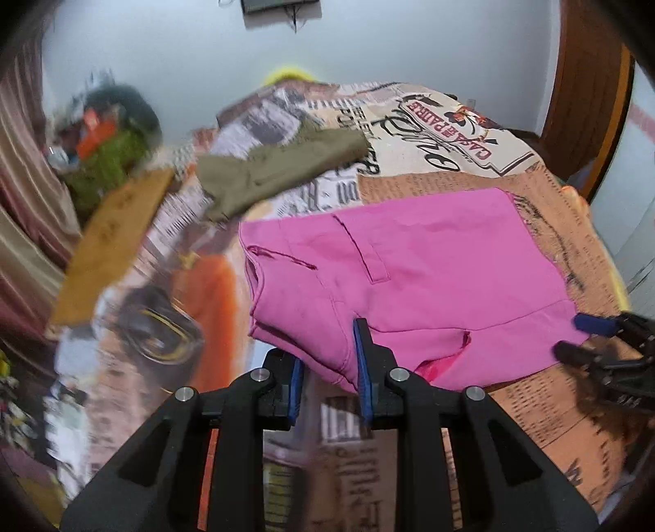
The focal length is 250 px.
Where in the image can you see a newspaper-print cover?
(544,409)

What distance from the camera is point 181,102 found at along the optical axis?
1.105 m

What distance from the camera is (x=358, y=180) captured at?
0.368 metres

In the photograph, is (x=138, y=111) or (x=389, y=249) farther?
(x=138, y=111)

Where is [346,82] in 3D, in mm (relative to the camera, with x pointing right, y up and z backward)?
(107, 1103, -1231)

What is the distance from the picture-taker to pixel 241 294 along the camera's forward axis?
0.821 ft

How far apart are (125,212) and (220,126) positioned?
1.248 feet

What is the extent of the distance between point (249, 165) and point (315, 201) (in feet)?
0.660

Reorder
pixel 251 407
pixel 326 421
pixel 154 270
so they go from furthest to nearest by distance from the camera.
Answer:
1. pixel 154 270
2. pixel 326 421
3. pixel 251 407

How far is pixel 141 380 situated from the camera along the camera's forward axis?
20.5 cm

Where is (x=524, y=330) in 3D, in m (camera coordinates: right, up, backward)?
(0.158, -0.054, -0.153)

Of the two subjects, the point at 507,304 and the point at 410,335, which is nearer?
the point at 410,335

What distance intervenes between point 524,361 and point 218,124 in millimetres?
880

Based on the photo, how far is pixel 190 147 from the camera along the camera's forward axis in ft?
2.588

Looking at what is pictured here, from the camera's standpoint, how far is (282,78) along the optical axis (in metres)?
1.156

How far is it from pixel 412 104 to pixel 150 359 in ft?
2.390

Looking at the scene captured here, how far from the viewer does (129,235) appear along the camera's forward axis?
1.486ft

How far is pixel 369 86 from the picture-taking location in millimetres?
622
